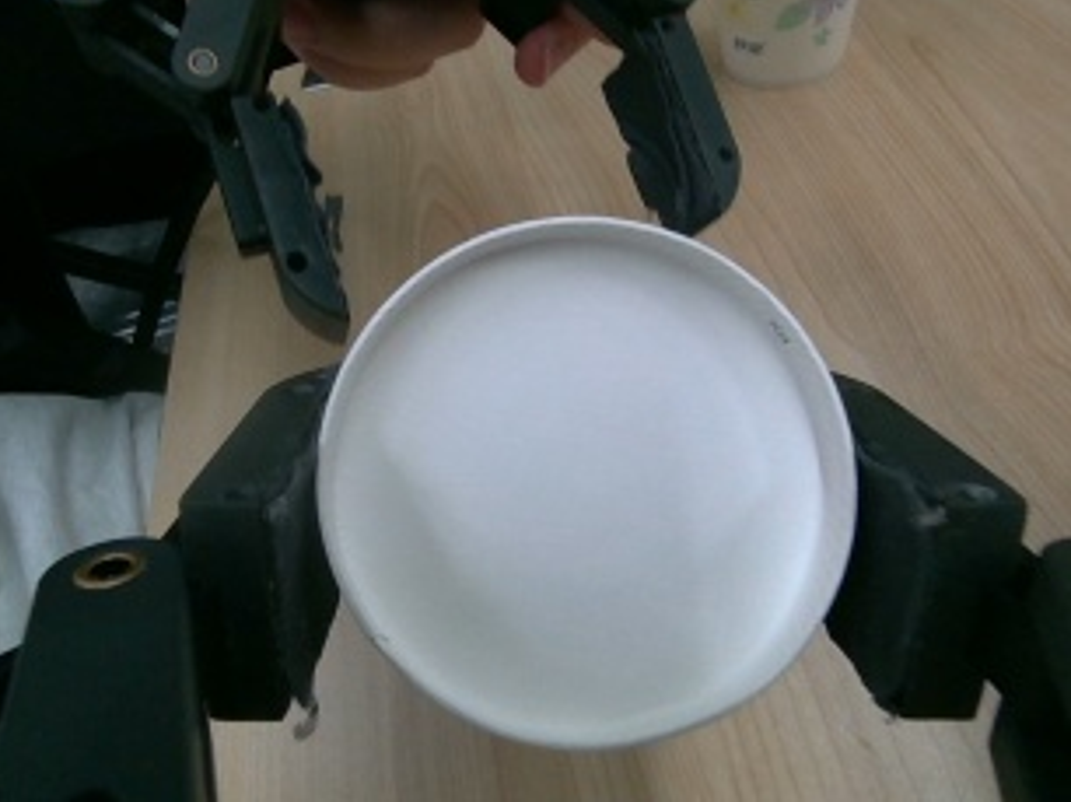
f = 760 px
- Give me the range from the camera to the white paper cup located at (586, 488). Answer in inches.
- 3.1 in
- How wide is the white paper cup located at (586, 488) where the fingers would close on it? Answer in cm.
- 5.3 cm
